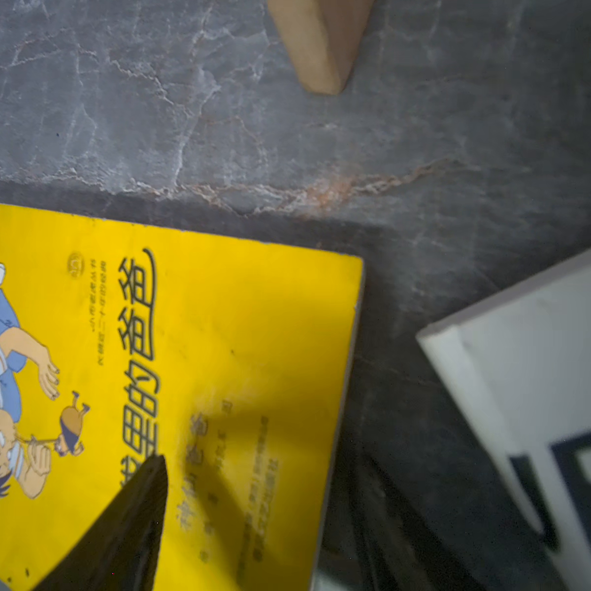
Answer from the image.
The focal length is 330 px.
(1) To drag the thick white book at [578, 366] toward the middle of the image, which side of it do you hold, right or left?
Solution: left
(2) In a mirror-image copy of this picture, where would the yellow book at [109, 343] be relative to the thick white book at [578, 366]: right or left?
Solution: right
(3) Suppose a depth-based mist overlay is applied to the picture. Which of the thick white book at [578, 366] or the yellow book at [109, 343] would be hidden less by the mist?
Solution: the thick white book
